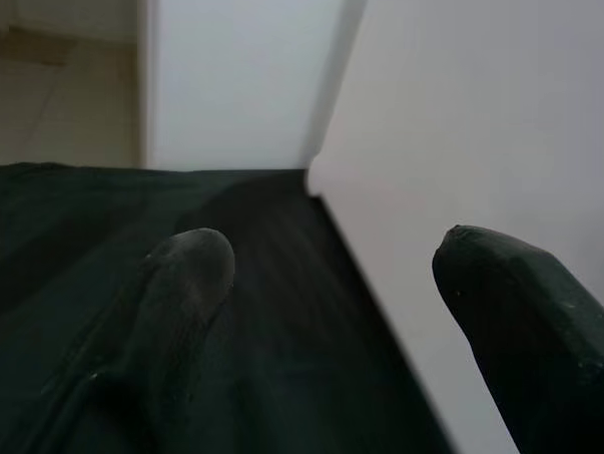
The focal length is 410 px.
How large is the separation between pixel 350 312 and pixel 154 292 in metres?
0.323

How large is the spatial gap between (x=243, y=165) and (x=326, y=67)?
161mm

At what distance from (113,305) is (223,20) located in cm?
44.3

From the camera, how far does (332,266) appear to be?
43.2 cm

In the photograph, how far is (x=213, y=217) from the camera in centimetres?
44.9

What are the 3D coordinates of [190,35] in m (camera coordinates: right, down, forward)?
(-0.121, -0.208, 0.435)

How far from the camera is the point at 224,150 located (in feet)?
1.683

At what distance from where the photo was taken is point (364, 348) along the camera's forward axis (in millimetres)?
340

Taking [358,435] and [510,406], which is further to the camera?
[358,435]

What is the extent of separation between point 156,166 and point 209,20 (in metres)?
0.181

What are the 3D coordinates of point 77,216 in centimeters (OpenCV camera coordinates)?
(-21.1, -0.9, 37.7)

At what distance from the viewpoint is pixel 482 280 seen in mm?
80

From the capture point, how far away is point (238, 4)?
16.96 inches

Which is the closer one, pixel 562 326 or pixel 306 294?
pixel 562 326

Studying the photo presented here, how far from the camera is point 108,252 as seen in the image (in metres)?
0.349

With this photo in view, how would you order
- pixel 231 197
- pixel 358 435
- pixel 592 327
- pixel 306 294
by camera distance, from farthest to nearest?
pixel 231 197 > pixel 306 294 > pixel 358 435 > pixel 592 327

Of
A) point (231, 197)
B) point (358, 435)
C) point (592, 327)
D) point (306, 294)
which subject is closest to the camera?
point (592, 327)

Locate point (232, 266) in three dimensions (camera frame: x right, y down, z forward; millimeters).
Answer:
(-18, 10, 105)

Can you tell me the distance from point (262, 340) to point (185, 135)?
284 mm

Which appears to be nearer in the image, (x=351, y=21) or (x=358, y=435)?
(x=358, y=435)

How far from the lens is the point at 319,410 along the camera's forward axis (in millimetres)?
281

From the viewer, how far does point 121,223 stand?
38.7 cm

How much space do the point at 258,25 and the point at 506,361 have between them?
0.458 m
